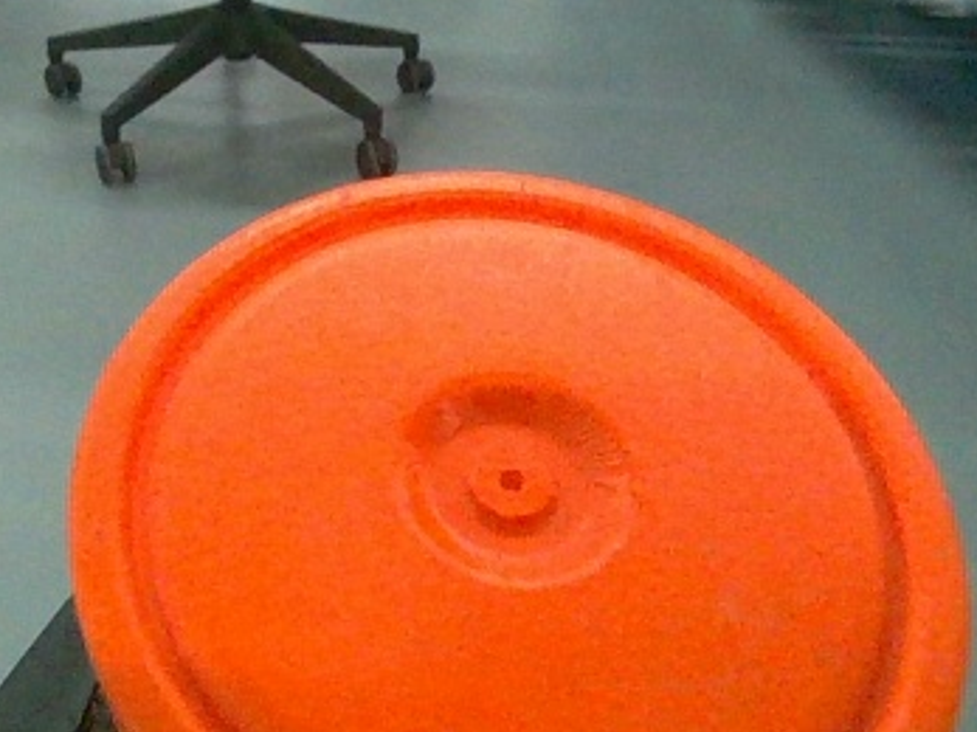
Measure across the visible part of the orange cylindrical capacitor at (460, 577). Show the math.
Actual size ≈ 5.0 cm
Edge pixels: (71, 577), (967, 577)
Size in pixels = 967 - 71 = 896 px
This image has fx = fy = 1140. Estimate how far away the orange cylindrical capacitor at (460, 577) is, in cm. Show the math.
Distance from the camera = focal length * actual size / size in pixels = 1140 * 5.0 / 896 = 6.4 cm
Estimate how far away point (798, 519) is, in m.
0.06
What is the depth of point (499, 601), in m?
0.06
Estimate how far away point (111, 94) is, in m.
1.89
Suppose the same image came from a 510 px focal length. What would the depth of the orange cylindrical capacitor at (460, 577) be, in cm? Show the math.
Distance from the camera = focal length * actual size / size in pixels = 510 * 5.0 / 896 = 2.8 cm
